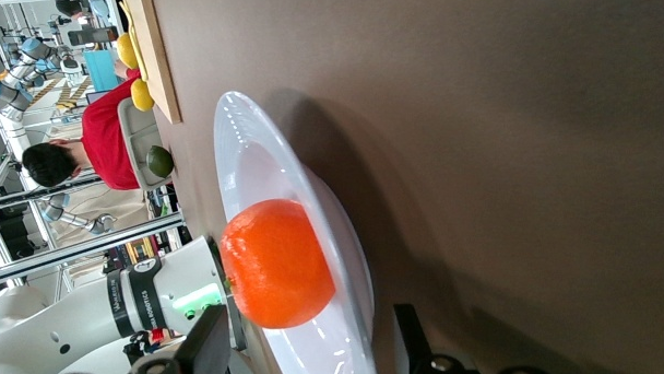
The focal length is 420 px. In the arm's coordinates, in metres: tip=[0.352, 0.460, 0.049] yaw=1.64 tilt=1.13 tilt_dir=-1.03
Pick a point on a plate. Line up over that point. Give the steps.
Plate: at (324, 359)
Spot straight below the gripper: (409, 277)
Offset right in the picture: about -0.047 m
Offset up in the picture: about -0.104 m
Picture right, in the arm's axes = (cos(yaw), sin(yaw)) = (cos(1.64), sin(1.64)) = (-0.069, 0.998)
Picture up, in the arm's axes = (-sin(yaw), cos(yaw)) = (-0.998, -0.069)
Move = offset right * picture right + offset up * picture up = -0.047 * (-0.069, 0.998) + (-0.104) * (-0.998, -0.069) = (0.107, -0.040) m
New position = tip + move = (0.352, 0.460) + (0.107, -0.040) = (0.459, 0.420) m
Length of the move = sqrt(0.107^2 + (-0.040)^2) = 0.114 m
Lined up before the move (within 0.02 m)? 0.114 >= 0.02, so no
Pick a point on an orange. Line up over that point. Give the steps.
Orange: at (277, 275)
Spot straight below the gripper: (409, 277)
Offset right in the picture: about -0.034 m
Offset up in the picture: about -0.006 m
Picture right, in the arm's axes = (cos(yaw), sin(yaw)) = (cos(1.64), sin(1.64)) = (-0.069, 0.998)
Picture up, in the arm's axes = (-sin(yaw), cos(yaw)) = (-0.998, -0.069)
Move = offset right * picture right + offset up * picture up = -0.034 * (-0.069, 0.998) + (-0.006) * (-0.998, -0.069) = (0.008, -0.034) m
New position = tip + move = (0.352, 0.460) + (0.008, -0.034) = (0.360, 0.426) m
Length of the move = sqrt(0.008^2 + (-0.034)^2) = 0.035 m
Lined up before the move (within 0.02 m)? 0.035 >= 0.02, so no
